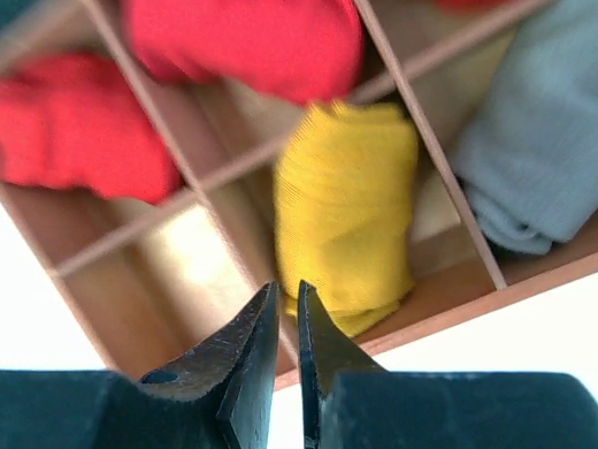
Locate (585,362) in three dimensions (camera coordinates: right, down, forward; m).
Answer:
(0.133, 0.064, 0.204)

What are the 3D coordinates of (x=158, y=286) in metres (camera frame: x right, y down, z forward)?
(-0.075, 0.033, 0.241)

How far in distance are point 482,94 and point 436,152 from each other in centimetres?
5.4

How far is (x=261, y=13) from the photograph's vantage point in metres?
0.155

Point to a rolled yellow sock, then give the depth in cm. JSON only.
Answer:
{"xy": [346, 213], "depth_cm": 16.2}

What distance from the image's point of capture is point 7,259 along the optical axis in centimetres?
26.3

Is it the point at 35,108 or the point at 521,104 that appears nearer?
the point at 521,104

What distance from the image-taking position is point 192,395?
63mm

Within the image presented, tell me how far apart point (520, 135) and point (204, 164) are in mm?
118

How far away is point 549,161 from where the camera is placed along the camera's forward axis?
0.486ft

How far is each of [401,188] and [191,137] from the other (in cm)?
8.7

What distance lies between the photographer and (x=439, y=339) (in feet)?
0.710

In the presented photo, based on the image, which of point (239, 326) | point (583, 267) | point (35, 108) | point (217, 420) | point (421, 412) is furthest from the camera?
point (35, 108)

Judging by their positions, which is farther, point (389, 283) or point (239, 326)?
point (389, 283)

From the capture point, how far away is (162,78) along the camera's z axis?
0.179 m

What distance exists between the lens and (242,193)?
204 millimetres

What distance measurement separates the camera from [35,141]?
18.4 centimetres

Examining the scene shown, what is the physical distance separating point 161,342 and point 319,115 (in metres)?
0.152

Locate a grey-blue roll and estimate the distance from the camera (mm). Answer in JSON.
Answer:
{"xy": [570, 138], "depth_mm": 145}

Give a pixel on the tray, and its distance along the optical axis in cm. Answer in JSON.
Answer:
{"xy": [570, 271], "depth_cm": 15.4}
